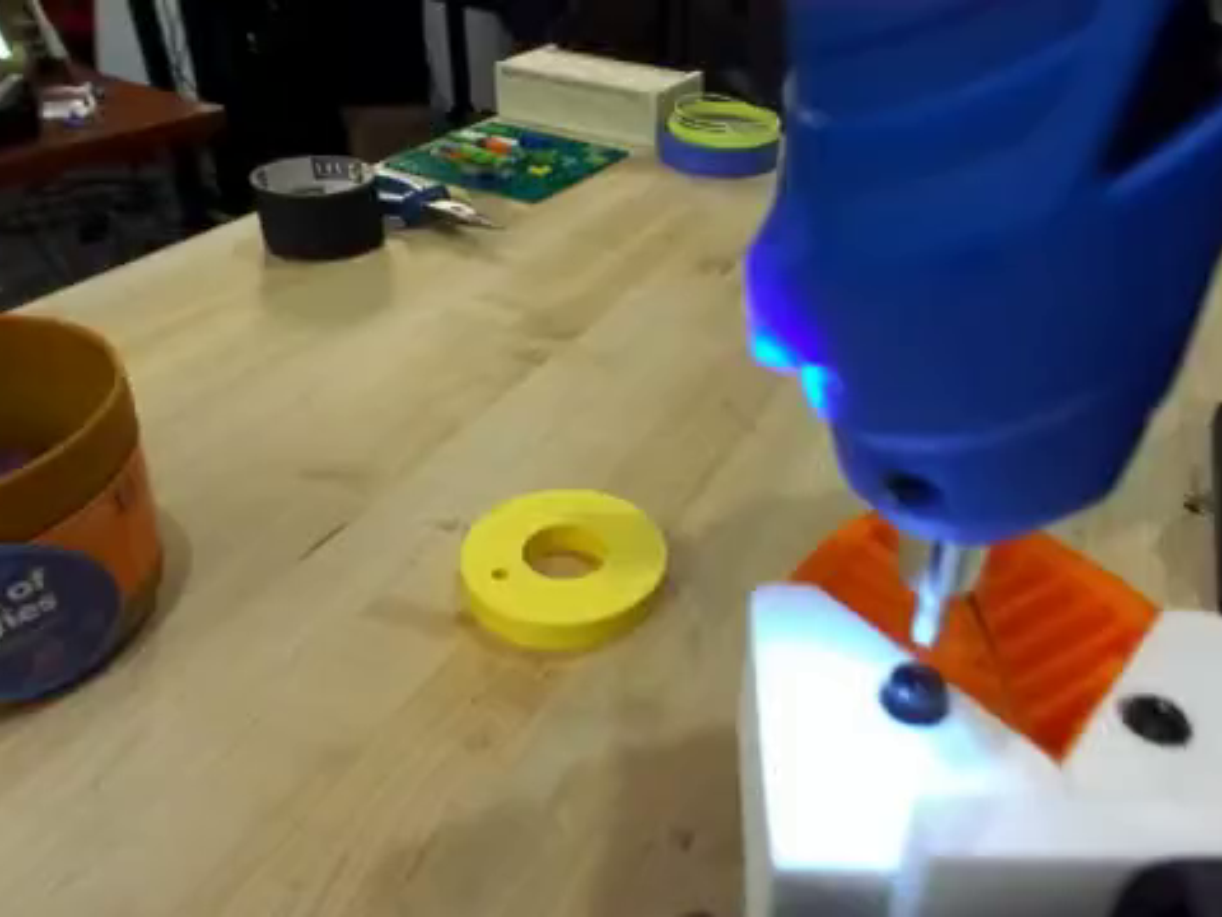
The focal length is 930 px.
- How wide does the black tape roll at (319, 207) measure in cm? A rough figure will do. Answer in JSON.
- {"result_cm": 8}
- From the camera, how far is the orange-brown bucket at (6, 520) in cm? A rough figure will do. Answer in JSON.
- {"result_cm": 29}
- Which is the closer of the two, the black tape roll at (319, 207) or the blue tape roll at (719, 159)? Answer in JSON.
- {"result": "black tape roll"}
